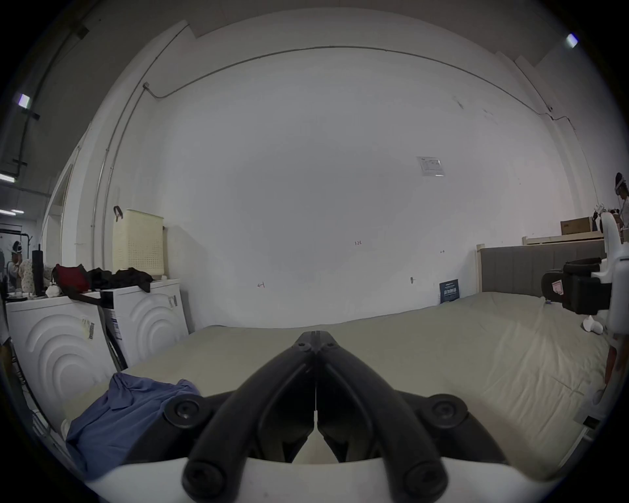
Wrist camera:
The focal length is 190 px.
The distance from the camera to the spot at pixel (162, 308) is 0.85 m.
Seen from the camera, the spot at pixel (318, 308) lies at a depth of 1.12 m.
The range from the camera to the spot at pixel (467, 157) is 1.11 m.
